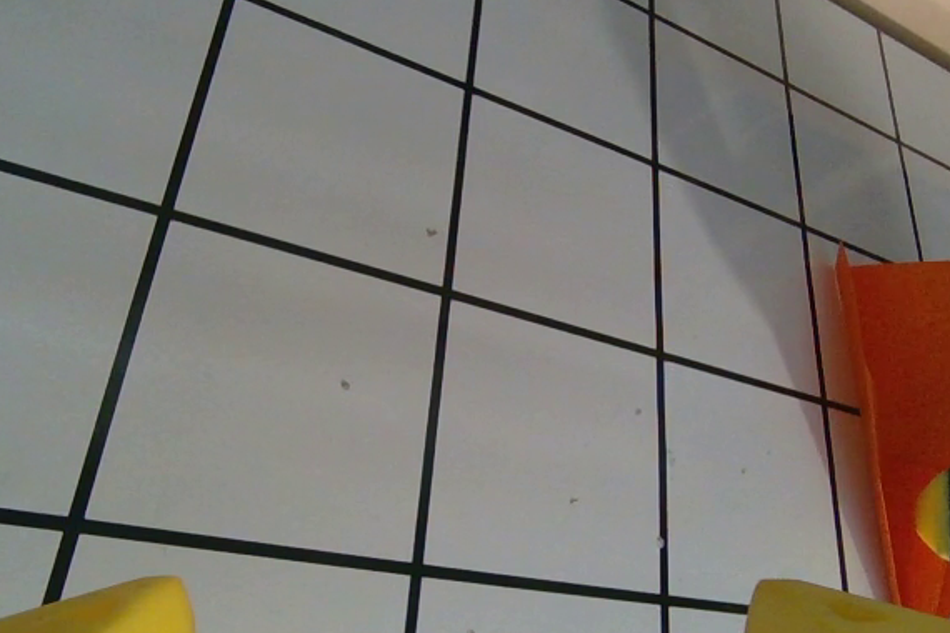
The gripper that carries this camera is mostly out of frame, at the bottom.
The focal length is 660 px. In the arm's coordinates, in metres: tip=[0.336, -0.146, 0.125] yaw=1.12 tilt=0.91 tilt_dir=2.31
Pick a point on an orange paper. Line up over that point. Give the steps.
Orange paper: pixel (919, 317)
Spot straight below the gripper: (292, 614)
Error right in the picture ≈ 0.299 m
Error up in the picture ≈ 0.144 m
Picture right, in the arm's axes = (cos(yaw), sin(yaw)) = (cos(1.12), sin(1.12)) = (0.436, 0.900)
Picture up, in the arm's axes = (-sin(yaw), cos(yaw)) = (-0.900, 0.436)
Move = error right × picture right + error up × picture up = 0.299 × (0.436, 0.900) + 0.144 × (-0.900, 0.436) = (0.001, 0.332) m
New position = tip + move = (0.336, -0.146) + (0.001, 0.332) = (0.337, 0.186) m
Distance to move = √(0.001² + 0.332²) = 0.332 m
Already lined up (within 0.02 m)? 0.332 ≥ 0.02, so no
